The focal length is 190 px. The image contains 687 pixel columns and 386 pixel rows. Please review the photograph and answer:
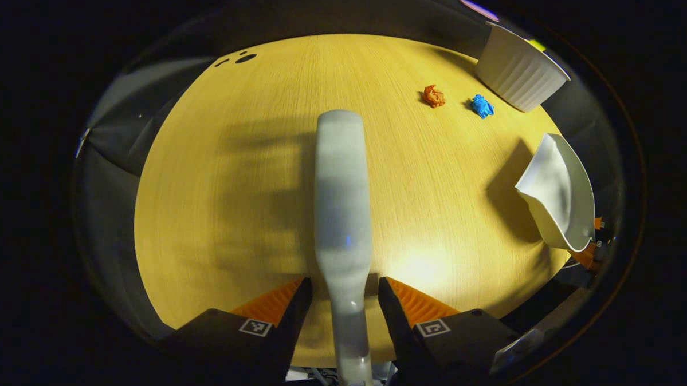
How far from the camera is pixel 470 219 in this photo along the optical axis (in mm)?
166

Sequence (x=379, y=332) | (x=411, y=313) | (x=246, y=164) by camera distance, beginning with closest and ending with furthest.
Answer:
1. (x=411, y=313)
2. (x=379, y=332)
3. (x=246, y=164)

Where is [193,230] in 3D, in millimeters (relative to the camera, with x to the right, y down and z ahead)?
(-169, 46, 152)

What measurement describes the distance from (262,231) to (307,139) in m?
0.117

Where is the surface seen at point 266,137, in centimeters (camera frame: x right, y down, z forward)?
(-8.7, -7.2, 18.6)

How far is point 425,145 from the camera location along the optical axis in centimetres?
19.1

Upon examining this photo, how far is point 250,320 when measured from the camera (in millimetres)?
63

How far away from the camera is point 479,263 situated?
15.2cm

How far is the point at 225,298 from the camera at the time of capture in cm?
13.2

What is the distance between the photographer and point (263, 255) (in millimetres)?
150

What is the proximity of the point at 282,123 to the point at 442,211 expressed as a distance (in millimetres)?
209

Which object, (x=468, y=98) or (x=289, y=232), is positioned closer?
(x=289, y=232)

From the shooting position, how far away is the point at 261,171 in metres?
0.174

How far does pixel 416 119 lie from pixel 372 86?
88 millimetres

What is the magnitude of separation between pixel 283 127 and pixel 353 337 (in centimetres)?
23.6

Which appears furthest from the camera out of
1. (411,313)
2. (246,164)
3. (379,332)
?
(246,164)

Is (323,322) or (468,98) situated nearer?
(323,322)

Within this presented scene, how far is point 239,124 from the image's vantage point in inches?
7.61

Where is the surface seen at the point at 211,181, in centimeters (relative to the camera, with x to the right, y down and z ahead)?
(-15.0, -1.6, 17.0)

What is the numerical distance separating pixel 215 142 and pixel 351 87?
202 mm

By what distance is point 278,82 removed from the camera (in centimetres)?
21.9

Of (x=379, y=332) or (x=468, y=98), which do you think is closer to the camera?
(x=379, y=332)

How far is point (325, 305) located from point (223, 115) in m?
0.296
